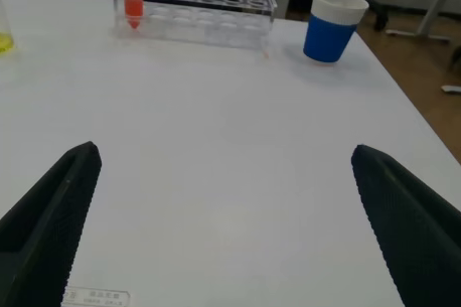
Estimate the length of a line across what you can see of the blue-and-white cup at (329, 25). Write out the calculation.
Real size ≈ 6.4 cm
Opposite edges: (309, 21), (353, 31)
Size in the image = √((353 − 309)² + (31 − 21)²) = 45 px
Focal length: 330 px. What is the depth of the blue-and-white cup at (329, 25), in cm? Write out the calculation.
Distance = focal length × real size / size in the image = 330 × 6.4 / 45 = 46.9 cm
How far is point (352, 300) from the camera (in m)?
0.24
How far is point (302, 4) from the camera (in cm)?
293.0
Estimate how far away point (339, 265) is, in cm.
25.6
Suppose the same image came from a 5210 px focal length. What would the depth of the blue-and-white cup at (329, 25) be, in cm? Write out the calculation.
Distance = focal length × real size / size in the image = 5210 × 6.4 / 45 = 741.0 cm
